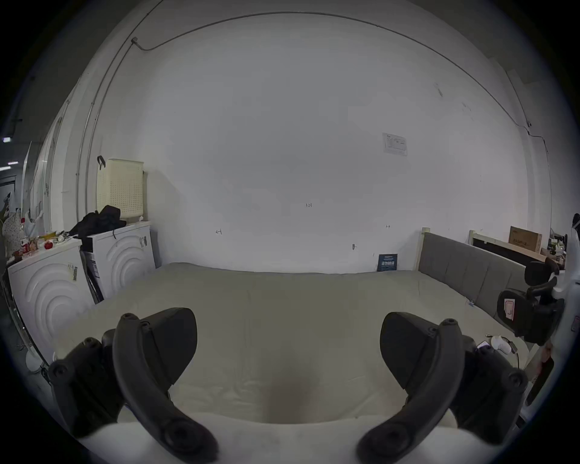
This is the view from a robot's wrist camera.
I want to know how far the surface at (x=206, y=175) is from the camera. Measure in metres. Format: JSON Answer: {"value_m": 1.101}
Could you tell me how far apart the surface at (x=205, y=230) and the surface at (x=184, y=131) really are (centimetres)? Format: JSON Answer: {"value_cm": 82.3}
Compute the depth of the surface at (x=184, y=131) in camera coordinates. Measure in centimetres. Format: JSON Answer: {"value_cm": 103.1}
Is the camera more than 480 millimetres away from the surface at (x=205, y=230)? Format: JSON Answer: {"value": true}
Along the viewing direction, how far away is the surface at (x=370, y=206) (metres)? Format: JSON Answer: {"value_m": 1.130}
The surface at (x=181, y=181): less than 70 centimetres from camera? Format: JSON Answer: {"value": false}
